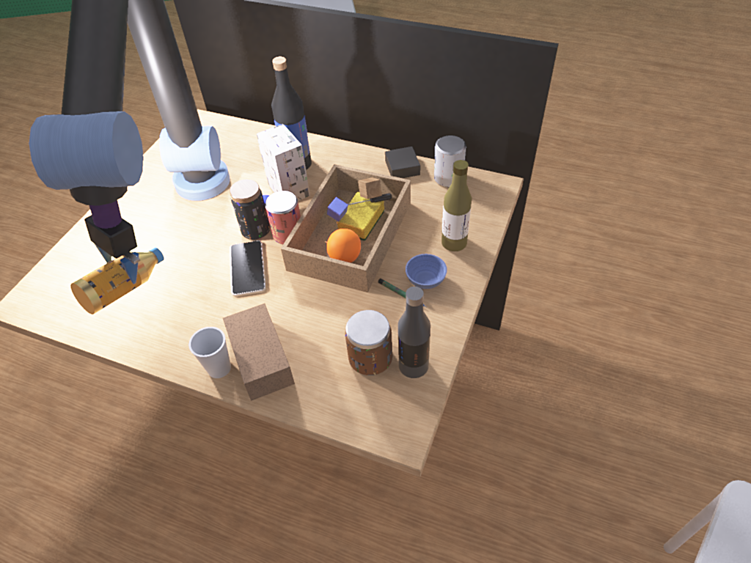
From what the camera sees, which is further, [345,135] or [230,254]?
[345,135]

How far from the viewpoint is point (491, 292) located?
205.0 centimetres

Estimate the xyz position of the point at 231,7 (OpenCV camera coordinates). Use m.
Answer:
(-0.380, -0.723, 1.583)

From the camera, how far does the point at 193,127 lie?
1.413 metres

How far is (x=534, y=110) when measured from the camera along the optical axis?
1.477 meters

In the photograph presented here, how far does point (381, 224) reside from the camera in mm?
1447

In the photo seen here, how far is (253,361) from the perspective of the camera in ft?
3.744

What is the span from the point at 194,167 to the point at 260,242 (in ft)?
0.851

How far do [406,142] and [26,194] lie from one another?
6.649 feet

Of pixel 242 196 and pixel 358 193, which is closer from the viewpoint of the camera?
pixel 242 196

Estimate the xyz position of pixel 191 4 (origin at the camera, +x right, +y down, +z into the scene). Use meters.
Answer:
(-0.496, -0.750, 1.621)

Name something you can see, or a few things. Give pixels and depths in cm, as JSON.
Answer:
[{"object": "box", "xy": [258, 352], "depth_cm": 115.4}]

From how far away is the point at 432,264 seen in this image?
134.2 cm

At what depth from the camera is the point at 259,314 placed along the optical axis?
121.2 cm

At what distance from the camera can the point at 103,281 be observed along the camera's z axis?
1.018 m

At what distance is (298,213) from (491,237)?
1.491 feet

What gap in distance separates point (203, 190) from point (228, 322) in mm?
457

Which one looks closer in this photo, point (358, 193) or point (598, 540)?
point (358, 193)
